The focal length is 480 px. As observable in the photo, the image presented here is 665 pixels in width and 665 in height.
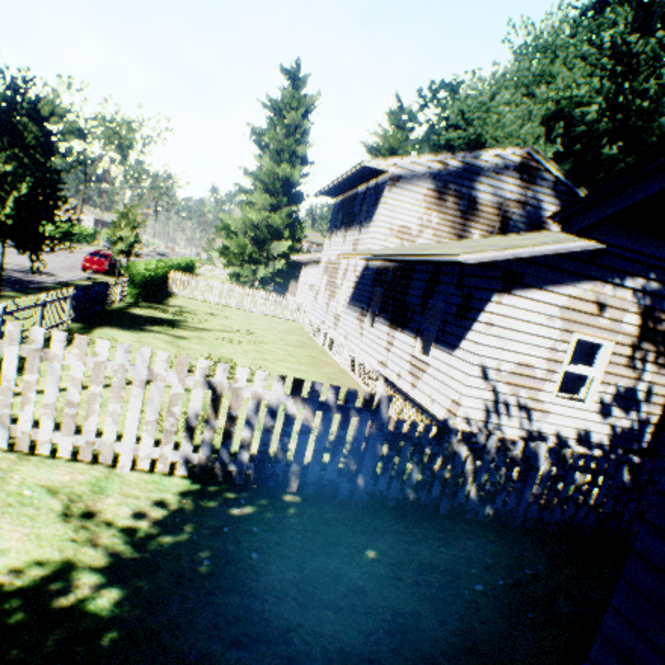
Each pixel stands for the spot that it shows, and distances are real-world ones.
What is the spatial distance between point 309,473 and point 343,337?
44.4 feet

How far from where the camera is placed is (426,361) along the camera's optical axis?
41.7 ft

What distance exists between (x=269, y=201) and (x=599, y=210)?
1794 inches

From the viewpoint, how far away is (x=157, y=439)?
28.0 feet

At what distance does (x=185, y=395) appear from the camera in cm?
1148

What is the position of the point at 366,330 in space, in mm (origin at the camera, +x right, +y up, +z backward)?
(1220, 36, -18189)

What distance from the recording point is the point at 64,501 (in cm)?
588

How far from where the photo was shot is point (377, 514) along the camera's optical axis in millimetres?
7811

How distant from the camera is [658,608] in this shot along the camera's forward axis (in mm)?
3270

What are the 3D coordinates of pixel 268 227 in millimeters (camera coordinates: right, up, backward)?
(-6316, 10000, -47133)

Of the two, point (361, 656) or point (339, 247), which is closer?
point (361, 656)

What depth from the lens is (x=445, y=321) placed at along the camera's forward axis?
12.3 meters

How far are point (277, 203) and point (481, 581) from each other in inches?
1786

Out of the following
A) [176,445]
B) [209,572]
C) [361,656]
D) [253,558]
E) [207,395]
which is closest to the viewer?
[361,656]

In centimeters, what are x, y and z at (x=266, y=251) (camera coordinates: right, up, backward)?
(-656, 779, -4768)

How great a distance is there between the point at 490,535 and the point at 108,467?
632 cm

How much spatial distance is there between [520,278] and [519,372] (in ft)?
6.67

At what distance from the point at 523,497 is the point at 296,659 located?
5.58 meters

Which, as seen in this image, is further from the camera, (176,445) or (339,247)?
(339,247)

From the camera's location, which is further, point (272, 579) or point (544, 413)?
point (544, 413)

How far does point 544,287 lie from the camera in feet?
34.9

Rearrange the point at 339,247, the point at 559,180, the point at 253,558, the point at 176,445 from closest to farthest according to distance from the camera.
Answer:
the point at 253,558, the point at 176,445, the point at 559,180, the point at 339,247

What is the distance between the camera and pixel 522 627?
5811 mm
